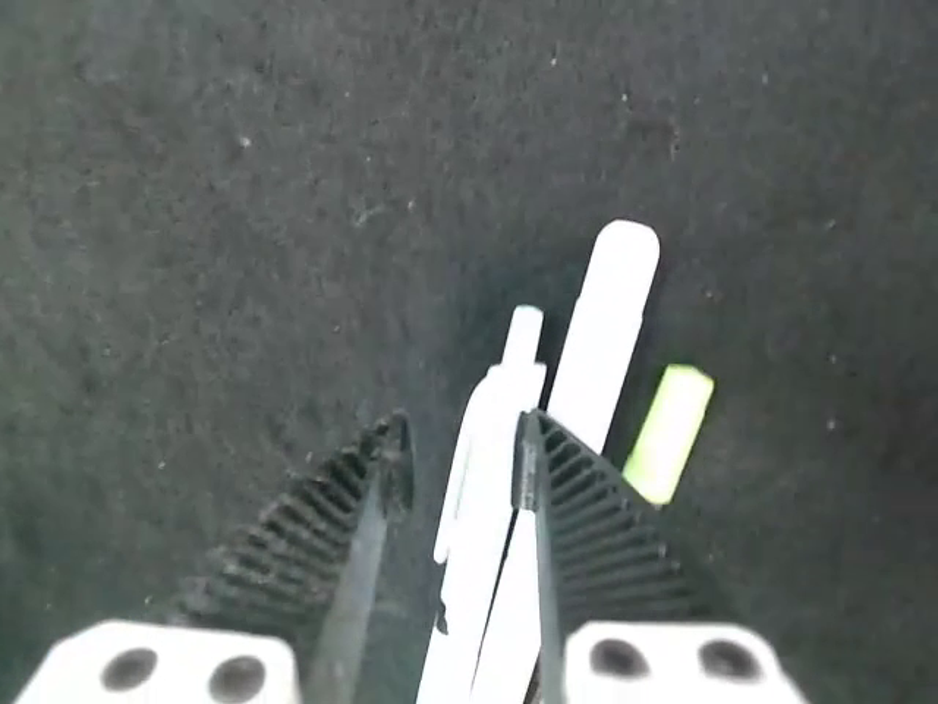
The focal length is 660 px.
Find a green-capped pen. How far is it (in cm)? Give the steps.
Position in the image: (670, 426)
Edge pixels: (643, 423), (693, 444)
Apparent size = √((693 - 643)² + (444 - 423)²) = 54 px
True size ≈ 1.0 cm
Distance from the camera = focal length × true size / apparent size = 660 × 1.0 / 54 = 12.2 cm
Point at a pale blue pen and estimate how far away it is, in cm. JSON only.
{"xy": [491, 426], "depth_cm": 12.6}
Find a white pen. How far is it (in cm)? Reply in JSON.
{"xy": [601, 314], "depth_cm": 12.4}
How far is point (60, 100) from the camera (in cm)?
12.3
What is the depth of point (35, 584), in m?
0.157
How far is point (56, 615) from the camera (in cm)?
15.9
